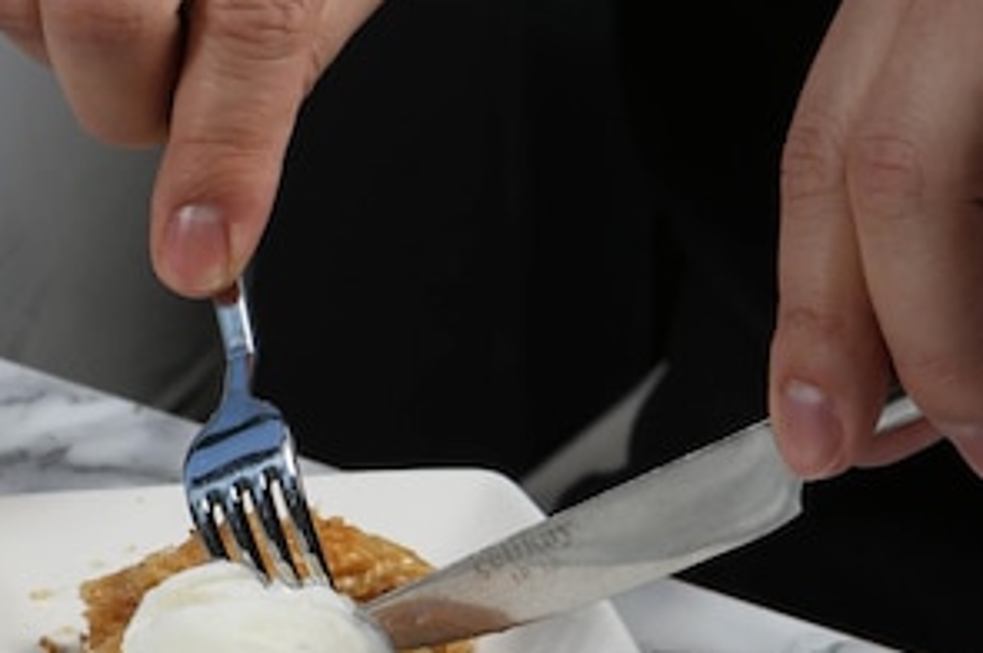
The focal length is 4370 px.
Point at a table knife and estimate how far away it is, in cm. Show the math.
Location: (611, 544)
Edges: (384, 631), (918, 418)
Apparent span = √((918 − 384)² + (631 − 418)²) = 575 px
True span ≈ 10.5 cm
Distance = focal length × true span ÷ apparent span = 4370 × 10.5 ÷ 575 = 79.8 cm
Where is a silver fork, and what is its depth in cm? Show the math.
Location: (251, 471)
Edges: (218, 294), (271, 578)
Apparent span = √((271 − 218)² + (578 − 294)²) = 289 px
True span ≈ 5.7 cm
Distance = focal length × true span ÷ apparent span = 4370 × 5.7 ÷ 289 = 86.2 cm
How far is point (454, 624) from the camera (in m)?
0.840
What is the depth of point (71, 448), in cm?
100.2
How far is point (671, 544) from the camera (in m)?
0.786
